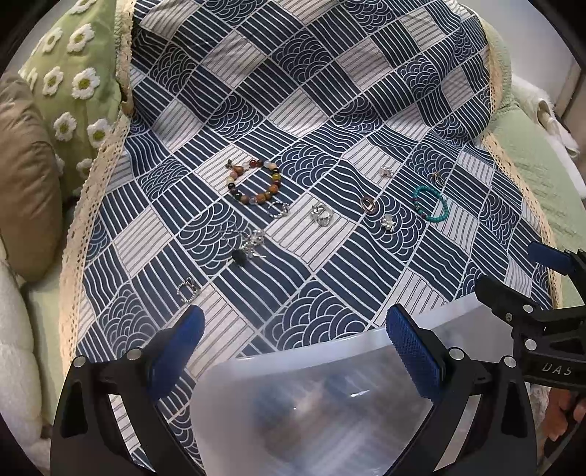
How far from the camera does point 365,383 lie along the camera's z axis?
0.547 feet

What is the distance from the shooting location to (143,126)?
286 mm

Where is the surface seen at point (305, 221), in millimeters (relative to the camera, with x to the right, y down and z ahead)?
(15, -25, 246)

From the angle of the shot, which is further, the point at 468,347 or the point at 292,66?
the point at 292,66

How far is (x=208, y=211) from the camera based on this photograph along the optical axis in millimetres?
252

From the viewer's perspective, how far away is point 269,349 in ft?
0.599

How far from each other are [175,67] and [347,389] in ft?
1.535

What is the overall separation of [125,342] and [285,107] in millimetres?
392

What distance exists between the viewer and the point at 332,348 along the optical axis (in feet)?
0.402

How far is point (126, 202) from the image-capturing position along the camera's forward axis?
0.851 feet

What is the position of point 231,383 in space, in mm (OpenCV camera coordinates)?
(-37, 84, 113)

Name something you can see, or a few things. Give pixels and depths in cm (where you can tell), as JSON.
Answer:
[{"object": "lone small ring", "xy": [188, 289]}, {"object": "green daisy cushion", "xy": [73, 77]}, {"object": "chunky silver ring", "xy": [321, 214]}, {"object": "dark bead", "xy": [238, 257], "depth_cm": 22.3}, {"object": "small silver ring", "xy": [278, 209]}]

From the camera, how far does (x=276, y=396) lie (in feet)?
0.533

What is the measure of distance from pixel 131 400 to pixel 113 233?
0.280m

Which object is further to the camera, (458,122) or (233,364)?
(458,122)

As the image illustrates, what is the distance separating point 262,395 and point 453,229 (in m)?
0.294

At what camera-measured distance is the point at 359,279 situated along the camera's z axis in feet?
0.700

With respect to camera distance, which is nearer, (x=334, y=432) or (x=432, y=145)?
(x=334, y=432)
